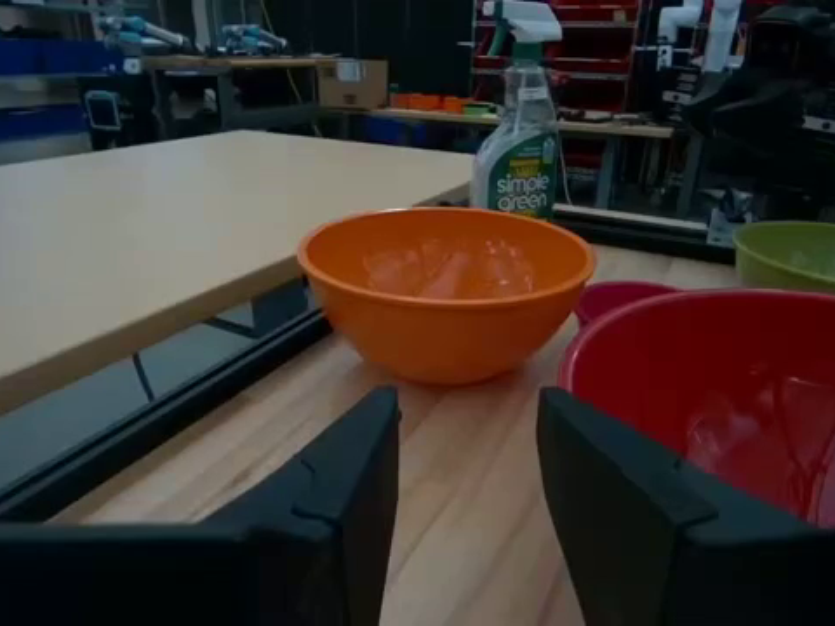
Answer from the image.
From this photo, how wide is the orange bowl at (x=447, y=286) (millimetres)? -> 171mm.
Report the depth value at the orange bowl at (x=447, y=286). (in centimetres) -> 50.7cm.
